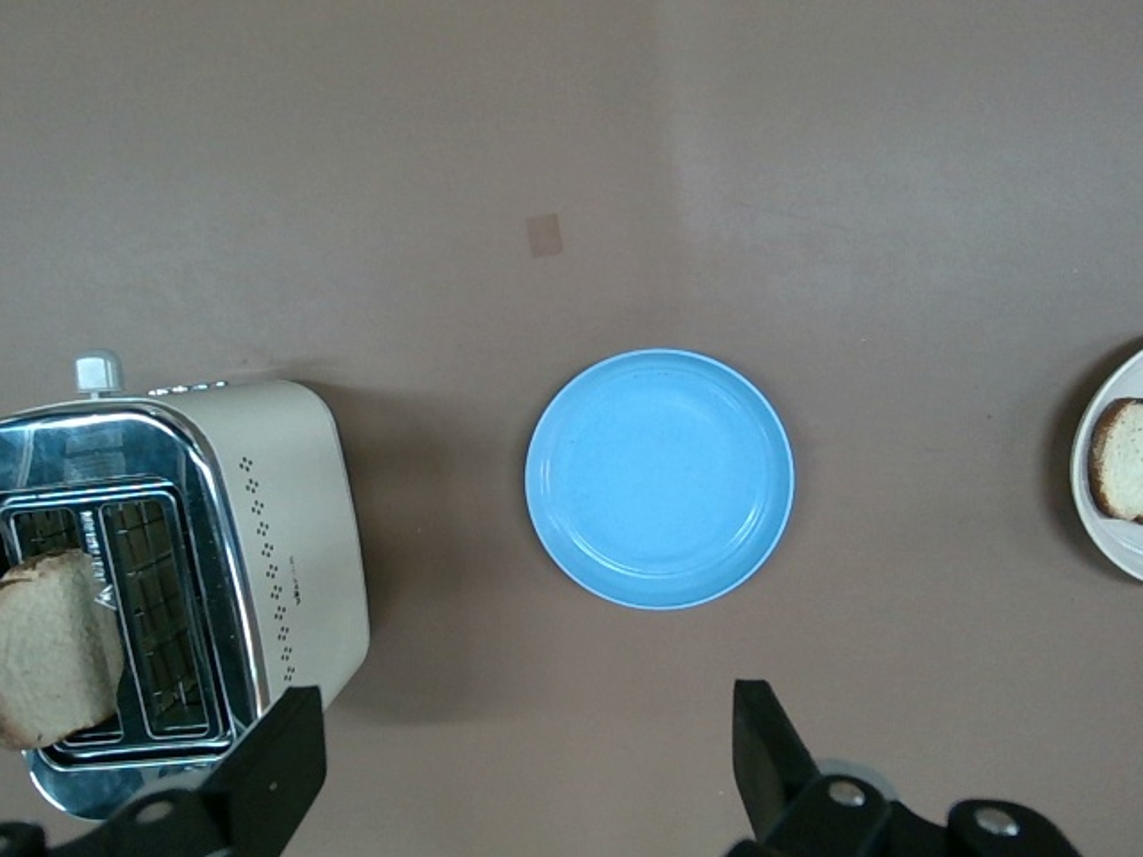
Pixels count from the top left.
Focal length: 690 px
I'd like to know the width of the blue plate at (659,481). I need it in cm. 20.0 cm
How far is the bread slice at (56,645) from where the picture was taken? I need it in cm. 37.8 cm
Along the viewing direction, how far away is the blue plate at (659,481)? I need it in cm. 53.0 cm
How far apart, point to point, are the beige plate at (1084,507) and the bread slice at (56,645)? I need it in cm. 67.3 cm
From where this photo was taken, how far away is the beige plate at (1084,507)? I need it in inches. 19.7 in
